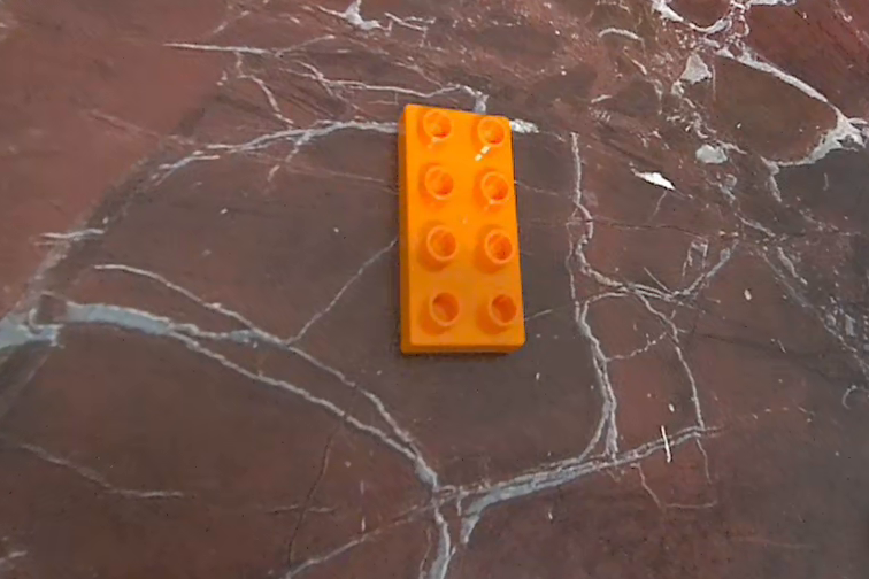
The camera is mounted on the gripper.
Input: Do you know how wide the orange oblong brick at pixel [462, 313] is? A rough figure will do.
Output: approx. 32 millimeters
Input: Next: overall length of the orange oblong brick at pixel [462, 313]. A rough figure will do.
Output: approx. 64 millimeters
